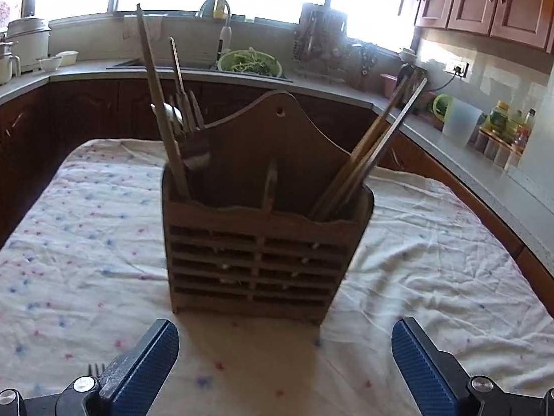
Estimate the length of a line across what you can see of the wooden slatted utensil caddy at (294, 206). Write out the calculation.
Actual size ~ 14.4 cm
Edge pixels: (162, 196), (371, 213)
Size in the image = sqrt((371 - 162)**2 + (213 - 196)**2) = 210 px
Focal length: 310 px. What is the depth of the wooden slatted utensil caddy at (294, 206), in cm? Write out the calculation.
Distance = focal length * actual size / size in the image = 310 * 14.4 / 210 = 21.3 cm
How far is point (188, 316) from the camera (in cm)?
26.0
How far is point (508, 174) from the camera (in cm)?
82.0
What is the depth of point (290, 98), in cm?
22.3
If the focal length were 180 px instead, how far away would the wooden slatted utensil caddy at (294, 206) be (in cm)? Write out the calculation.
Distance = focal length * actual size / size in the image = 180 * 14.4 / 210 = 12.3 cm
